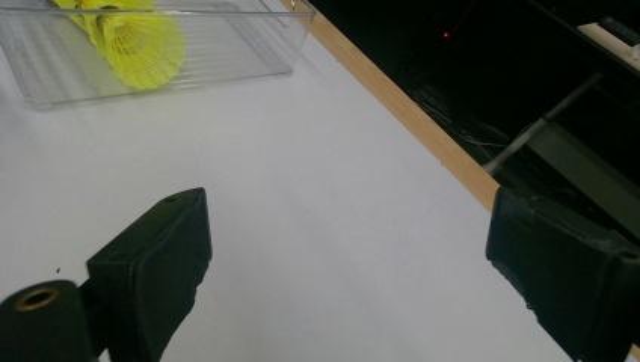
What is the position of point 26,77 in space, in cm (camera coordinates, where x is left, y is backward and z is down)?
(22.6, -25.2, -8.0)

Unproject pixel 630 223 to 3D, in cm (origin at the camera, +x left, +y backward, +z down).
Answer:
(-121.4, -127.4, 16.9)

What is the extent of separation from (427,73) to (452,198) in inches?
66.90

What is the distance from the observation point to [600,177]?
131.8cm

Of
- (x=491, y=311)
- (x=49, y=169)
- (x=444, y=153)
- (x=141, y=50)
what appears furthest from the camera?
(x=444, y=153)

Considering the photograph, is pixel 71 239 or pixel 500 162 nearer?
pixel 71 239

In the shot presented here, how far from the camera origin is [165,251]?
0.068m

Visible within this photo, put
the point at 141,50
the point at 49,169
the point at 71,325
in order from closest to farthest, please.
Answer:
1. the point at 71,325
2. the point at 49,169
3. the point at 141,50

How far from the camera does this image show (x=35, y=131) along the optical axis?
0.232 metres

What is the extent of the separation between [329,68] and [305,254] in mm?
272

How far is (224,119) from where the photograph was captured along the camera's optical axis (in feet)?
1.006

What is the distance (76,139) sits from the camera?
0.240 meters

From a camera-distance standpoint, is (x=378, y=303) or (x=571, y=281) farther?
(x=378, y=303)

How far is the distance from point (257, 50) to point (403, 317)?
278 mm

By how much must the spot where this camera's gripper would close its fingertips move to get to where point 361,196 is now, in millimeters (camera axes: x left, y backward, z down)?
(-31, -198, 9)

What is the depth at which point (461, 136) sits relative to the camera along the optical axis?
1.747 m

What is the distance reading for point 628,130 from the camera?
1.228 metres

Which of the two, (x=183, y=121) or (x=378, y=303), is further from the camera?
(x=183, y=121)

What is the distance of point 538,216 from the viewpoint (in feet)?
0.249

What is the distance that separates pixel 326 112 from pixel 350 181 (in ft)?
0.318

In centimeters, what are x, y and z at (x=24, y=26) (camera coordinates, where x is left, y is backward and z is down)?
(18.0, -20.0, -9.4)

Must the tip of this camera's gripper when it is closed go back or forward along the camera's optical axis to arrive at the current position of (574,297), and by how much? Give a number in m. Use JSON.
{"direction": "back", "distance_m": 0.045}

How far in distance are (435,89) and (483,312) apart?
1761 millimetres

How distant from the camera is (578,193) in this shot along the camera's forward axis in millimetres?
1469

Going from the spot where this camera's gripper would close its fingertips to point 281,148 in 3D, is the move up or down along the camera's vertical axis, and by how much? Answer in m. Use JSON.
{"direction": "up", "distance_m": 0.037}

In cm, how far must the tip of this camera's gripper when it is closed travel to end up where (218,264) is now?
14.3

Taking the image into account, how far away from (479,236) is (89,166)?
35.0 centimetres
